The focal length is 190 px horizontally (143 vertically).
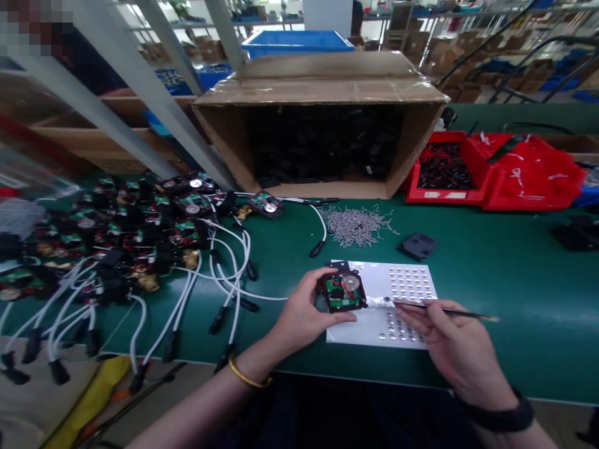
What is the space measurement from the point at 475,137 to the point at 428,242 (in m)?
0.393

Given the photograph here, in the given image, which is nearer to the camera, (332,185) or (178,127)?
(178,127)

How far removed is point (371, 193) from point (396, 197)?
63 mm

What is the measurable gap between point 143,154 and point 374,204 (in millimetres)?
537

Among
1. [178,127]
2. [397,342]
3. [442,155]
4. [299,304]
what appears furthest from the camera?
[442,155]

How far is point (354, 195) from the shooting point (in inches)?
18.97

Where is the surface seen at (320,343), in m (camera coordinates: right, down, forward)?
(0.033, 0.238, 0.303)

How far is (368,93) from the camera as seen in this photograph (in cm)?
26.1

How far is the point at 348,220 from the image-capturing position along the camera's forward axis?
42.9cm

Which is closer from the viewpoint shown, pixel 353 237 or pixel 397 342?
pixel 397 342

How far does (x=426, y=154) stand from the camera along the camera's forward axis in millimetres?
433

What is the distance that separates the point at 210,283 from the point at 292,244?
177mm

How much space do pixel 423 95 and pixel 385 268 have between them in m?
0.369

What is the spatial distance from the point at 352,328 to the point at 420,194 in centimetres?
37.2

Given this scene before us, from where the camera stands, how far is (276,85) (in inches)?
11.97

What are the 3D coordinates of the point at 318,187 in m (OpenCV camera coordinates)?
(0.053, -0.134, 0.516)

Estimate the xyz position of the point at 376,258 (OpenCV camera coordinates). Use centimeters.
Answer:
(15.3, 8.9, 37.3)

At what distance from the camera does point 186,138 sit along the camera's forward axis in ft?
1.189

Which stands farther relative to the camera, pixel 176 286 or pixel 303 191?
pixel 303 191

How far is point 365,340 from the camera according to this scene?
298 millimetres

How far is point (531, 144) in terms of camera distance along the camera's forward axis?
0.373 metres

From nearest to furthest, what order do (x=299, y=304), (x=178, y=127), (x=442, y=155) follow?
1. (x=299, y=304)
2. (x=178, y=127)
3. (x=442, y=155)

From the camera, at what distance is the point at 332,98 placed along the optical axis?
0.861 ft
